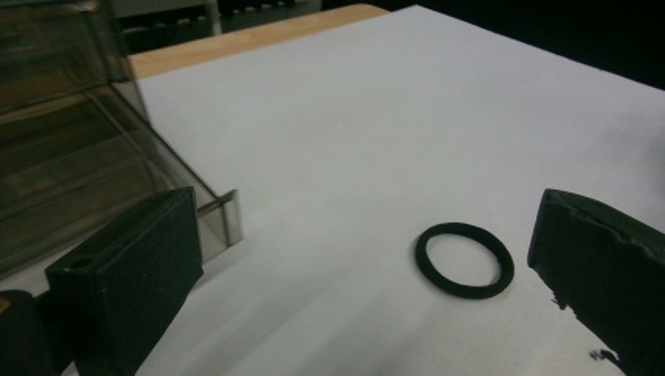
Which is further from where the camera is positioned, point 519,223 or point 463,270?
point 519,223

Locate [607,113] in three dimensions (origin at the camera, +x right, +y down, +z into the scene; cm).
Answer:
(25.0, -6.8, 30.6)

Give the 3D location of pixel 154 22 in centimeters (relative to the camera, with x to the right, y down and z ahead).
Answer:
(-89.6, -83.4, 169.8)

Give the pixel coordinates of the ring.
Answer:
(424, 259)

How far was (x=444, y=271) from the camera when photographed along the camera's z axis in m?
0.17

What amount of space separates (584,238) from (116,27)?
16.6cm

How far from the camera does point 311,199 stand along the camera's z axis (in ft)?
0.67

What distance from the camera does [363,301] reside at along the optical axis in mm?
159

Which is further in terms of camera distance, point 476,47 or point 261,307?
point 476,47

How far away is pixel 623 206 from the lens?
0.724 ft

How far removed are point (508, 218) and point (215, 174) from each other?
18.2 centimetres

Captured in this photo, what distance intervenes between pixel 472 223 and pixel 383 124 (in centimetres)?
10.6

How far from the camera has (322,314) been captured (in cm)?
15.4

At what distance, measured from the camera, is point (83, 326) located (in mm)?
57

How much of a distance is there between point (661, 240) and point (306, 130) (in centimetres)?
21.3

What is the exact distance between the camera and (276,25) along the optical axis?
445 mm

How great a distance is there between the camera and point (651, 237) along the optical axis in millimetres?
63

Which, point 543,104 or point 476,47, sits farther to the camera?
point 476,47
